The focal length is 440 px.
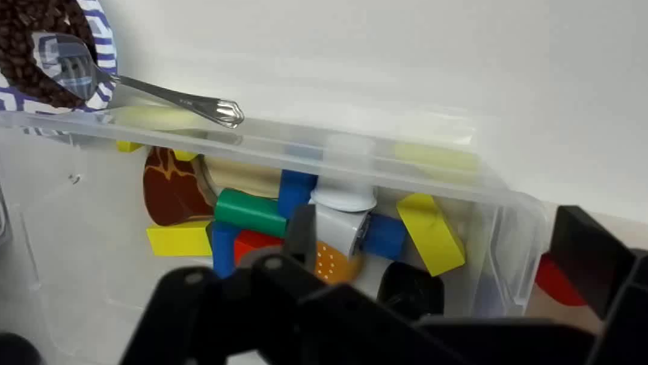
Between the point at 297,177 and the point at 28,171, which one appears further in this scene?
the point at 28,171

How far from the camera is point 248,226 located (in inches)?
14.58

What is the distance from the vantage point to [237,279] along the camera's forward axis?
118 mm

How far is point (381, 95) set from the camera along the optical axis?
0.326 m

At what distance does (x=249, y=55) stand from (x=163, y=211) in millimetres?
160

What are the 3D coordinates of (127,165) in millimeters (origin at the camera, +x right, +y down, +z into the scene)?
(-177, -16, 412)

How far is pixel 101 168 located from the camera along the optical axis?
1.384 ft

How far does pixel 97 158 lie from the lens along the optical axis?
0.418 meters

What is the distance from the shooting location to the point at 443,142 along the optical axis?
1.077 feet

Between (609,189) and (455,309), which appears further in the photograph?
(455,309)

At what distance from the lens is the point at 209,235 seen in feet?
1.306

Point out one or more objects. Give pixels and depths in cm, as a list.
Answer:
- metal fork [173,97]: 31.9 cm
- light grey cylinder [336,227]: 33.1 cm

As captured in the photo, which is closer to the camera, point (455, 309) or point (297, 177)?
point (297, 177)

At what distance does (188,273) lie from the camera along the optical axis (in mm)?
109

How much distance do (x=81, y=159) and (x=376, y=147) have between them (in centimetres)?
28.2

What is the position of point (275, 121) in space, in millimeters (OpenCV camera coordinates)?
(-38, -49, 355)

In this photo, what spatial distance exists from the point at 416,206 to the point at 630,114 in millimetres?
161

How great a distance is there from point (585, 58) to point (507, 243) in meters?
0.135
